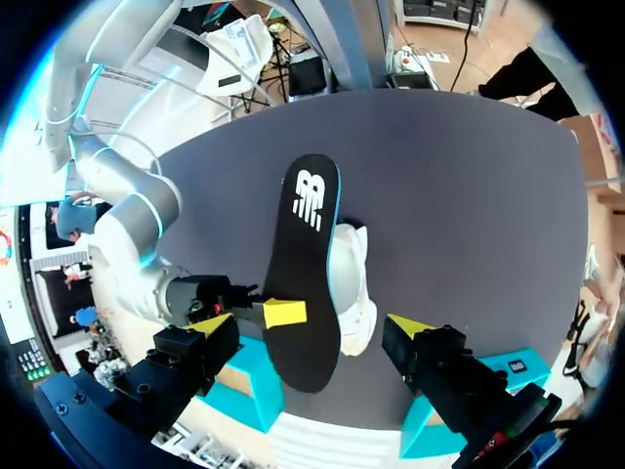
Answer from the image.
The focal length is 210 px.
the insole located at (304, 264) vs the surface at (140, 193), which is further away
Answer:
surface at (140, 193)
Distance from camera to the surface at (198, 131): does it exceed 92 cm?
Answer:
yes
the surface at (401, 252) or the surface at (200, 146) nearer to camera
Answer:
surface at (401, 252)
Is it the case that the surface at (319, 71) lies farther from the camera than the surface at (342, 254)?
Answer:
yes
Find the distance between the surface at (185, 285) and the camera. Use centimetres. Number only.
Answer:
20.9
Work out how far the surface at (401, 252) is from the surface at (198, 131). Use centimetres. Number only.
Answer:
200.5
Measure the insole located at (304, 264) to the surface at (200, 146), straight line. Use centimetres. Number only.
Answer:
60.6
